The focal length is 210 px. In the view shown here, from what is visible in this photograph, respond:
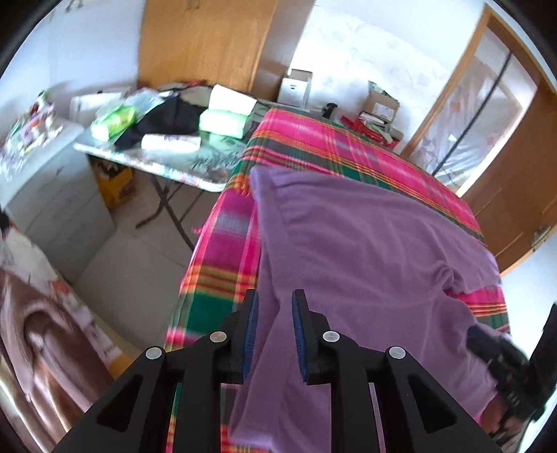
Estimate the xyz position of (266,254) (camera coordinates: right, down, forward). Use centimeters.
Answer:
(-1.1, 1.5, 21.0)

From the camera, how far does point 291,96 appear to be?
114.0 centimetres

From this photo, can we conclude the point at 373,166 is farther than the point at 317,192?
Yes

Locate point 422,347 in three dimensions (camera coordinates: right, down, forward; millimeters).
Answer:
(165, 124, 180)

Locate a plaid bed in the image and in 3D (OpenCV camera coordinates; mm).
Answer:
[348,145], at (160, -209, 430)

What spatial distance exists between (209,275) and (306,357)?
14.0cm

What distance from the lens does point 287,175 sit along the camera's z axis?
0.27 m

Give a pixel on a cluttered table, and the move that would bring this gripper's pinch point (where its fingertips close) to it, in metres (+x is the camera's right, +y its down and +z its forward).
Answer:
[166,163], offset (-0.254, -0.210, 0.295)

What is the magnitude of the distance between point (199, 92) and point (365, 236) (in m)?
0.87

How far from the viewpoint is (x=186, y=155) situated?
456 mm

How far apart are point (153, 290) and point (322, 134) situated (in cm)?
84.7

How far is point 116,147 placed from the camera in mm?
409

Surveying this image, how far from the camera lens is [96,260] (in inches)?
29.37

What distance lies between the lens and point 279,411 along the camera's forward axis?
0.12 meters

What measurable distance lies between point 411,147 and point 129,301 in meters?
1.88

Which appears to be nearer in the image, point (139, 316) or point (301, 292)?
point (301, 292)

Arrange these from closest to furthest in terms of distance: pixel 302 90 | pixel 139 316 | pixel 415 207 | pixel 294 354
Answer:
pixel 294 354 < pixel 415 207 < pixel 139 316 < pixel 302 90

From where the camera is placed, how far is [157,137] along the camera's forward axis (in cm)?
42.9

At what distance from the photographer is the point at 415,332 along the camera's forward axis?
7.50 inches
